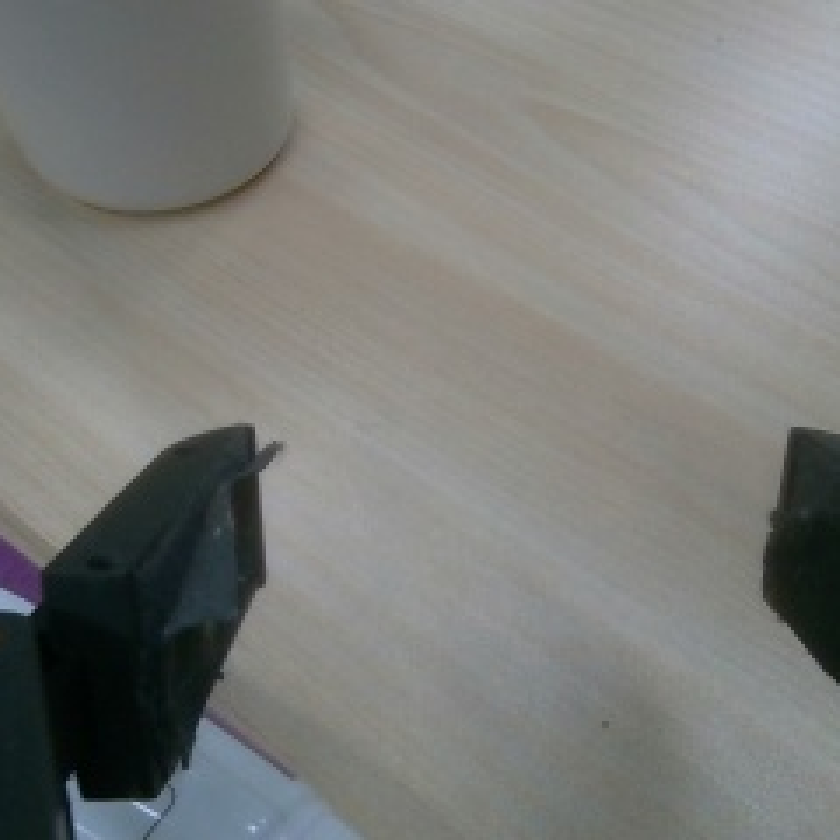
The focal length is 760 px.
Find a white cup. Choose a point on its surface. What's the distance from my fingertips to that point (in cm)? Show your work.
Where the fingertips would meet: at (507, 464), depth: about 11.2 cm
White cup: at (134, 82), depth: about 16.0 cm
Forward = object depth - fingertip depth = 16.0 - 11.2 = 4.8 cm
Right of the fingertips: about -7.5 cm
Down from the fingertips: about -7.8 cm
Total distance = sqrt(forward^2 + right^2 + down^2) = sqrt(4.8^2 + (-7.5)^2 + (-7.8)^2) = 11.8 cm
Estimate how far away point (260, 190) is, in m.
0.197
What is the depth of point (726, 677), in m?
0.135
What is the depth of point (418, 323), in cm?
17.5
